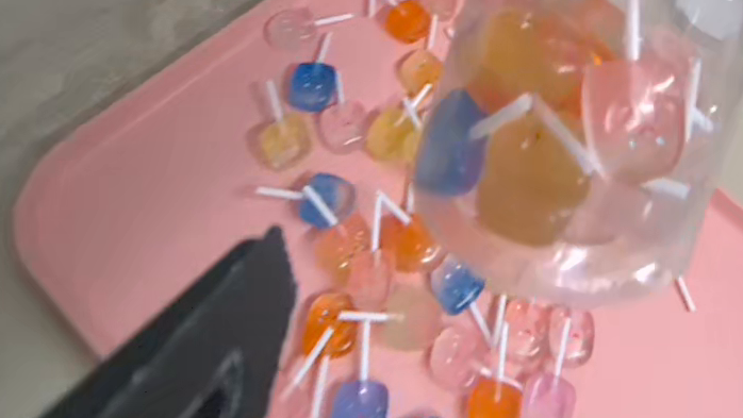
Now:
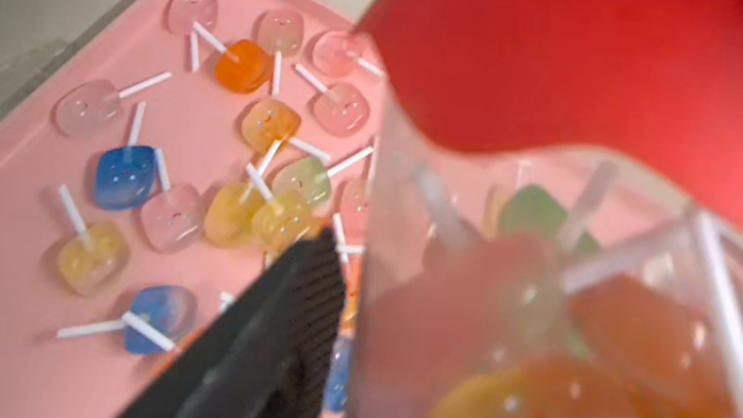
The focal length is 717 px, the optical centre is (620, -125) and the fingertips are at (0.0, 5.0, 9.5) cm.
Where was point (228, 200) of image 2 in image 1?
[386, 123]
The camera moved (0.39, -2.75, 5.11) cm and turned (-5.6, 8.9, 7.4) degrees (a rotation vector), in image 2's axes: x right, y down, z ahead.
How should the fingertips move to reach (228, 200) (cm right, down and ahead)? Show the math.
Match in image 1: (386, 123)
Lens distortion: small
Corrected for the turn = (386, 123) rotated by (5.6, -8.9, -7.4) degrees = (297, 95)
Disparity in y = 95 − 200 = -105 px
Pixels from centre = 95 − (-125) = 220 px
Depth = (focal length × move down − pixels from centre × move ahead) ÷ disparity = (717 × (-2.75) − 220 × 5.11) ÷ (-105) = (-1971.75 − 1124.2) ÷ (-105) = -3095.95 ÷ (-105) = 29.5 cm
Right of the camera ≈ -16.2 cm
Down from the camera ≈ 12.5 cm
Offset = (right, down, depth) − fingertips = (-16.2, 12.5, 29.5) − (0.0, 5.0, 9.5) = (-16.2, 7.5, 20.0) cm
Is that point where the fingertips would close? no
